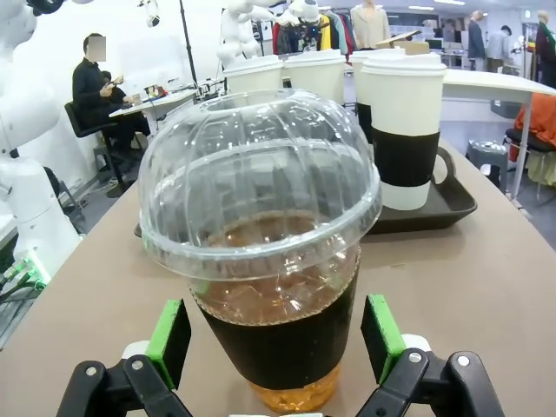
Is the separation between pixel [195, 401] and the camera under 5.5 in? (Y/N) N
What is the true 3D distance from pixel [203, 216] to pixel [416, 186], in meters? 0.291 m
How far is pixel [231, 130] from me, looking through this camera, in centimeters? 8.9 cm
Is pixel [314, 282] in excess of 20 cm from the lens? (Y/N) N
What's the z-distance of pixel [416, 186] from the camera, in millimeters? 322 mm
